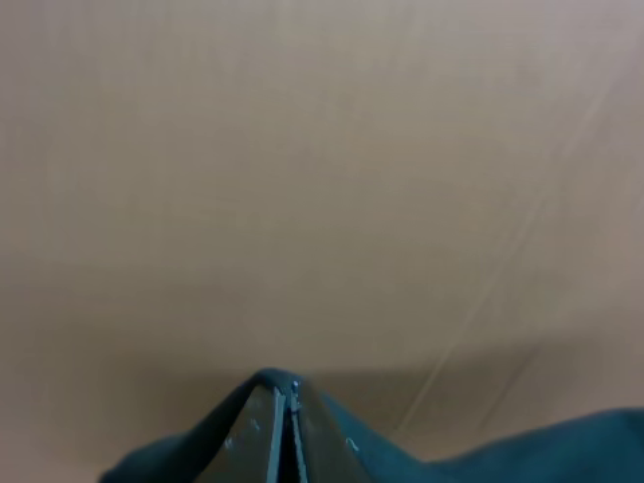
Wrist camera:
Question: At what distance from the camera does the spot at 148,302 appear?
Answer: 37.2cm

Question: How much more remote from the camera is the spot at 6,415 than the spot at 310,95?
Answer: 8.0cm

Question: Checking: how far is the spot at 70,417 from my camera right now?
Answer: 41.9cm

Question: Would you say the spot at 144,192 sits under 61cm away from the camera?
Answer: yes

